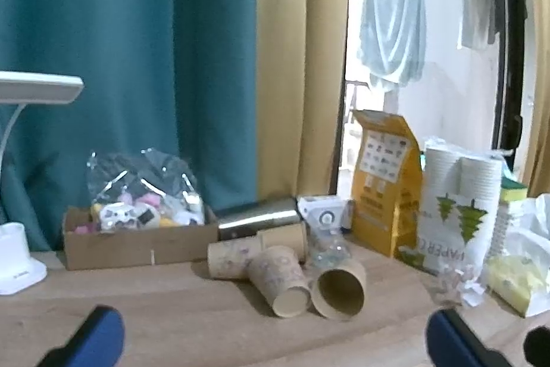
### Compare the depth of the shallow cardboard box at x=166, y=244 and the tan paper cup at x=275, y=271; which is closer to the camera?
The tan paper cup is closest.

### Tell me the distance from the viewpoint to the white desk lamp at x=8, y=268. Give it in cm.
Looks like 44.3 cm.

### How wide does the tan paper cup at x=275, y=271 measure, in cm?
I'd estimate 6.2 cm.

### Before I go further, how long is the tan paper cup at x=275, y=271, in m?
I'd guess 0.099 m.

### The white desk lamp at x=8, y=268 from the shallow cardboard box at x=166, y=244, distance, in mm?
About 266 mm apart.

